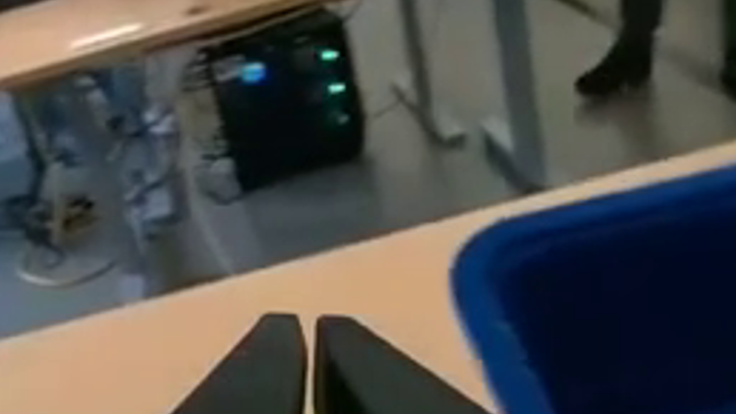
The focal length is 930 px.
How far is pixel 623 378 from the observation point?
2.000ft

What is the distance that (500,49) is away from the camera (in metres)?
2.657

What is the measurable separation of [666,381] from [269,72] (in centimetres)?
261.9

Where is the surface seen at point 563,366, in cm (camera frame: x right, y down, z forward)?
(11.6, 9.7, 59.1)

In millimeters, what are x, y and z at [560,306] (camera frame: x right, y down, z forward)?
(108, 58, 562)

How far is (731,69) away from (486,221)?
2274 mm

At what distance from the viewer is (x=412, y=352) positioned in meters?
0.952

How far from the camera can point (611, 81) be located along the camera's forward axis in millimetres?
3278

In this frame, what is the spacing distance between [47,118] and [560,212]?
2936mm

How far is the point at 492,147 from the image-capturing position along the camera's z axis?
305.0 centimetres

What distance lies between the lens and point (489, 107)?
331.6 cm

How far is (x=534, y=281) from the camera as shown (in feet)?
1.791

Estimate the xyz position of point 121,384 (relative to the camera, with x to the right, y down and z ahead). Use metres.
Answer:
(-0.270, 0.193, 0.983)

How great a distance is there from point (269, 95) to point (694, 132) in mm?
1316

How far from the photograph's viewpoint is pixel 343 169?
3206mm

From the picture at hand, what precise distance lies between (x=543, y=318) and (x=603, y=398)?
0.296 ft

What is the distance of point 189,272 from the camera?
109.24 inches

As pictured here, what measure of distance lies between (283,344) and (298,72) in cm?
309.3
